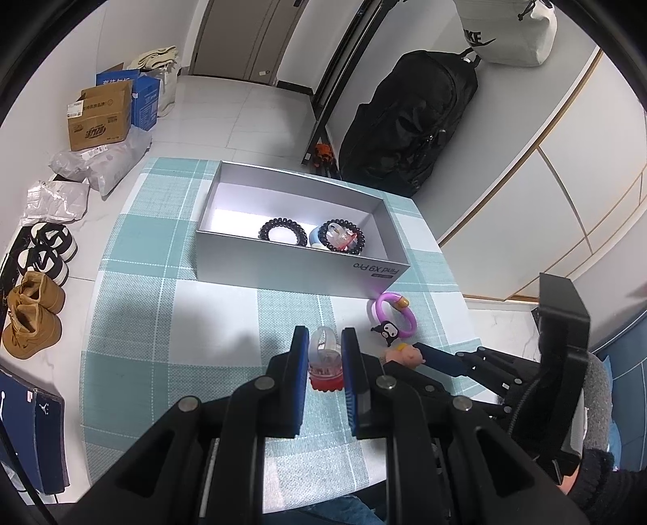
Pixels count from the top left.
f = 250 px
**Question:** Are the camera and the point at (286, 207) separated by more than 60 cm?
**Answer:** No

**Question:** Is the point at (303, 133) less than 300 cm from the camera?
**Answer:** Yes

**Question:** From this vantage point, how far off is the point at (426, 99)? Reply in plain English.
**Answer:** Seen from the camera, the point at (426, 99) lies at a depth of 37.6 cm.

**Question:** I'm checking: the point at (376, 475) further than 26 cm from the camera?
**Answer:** No

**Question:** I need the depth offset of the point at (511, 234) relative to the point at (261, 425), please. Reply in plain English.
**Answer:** The depth gap between the point at (261, 425) and the farther point at (511, 234) is 47.9 cm.

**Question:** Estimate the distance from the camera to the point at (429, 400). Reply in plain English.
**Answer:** The point at (429, 400) sits 7.2 cm from the camera.

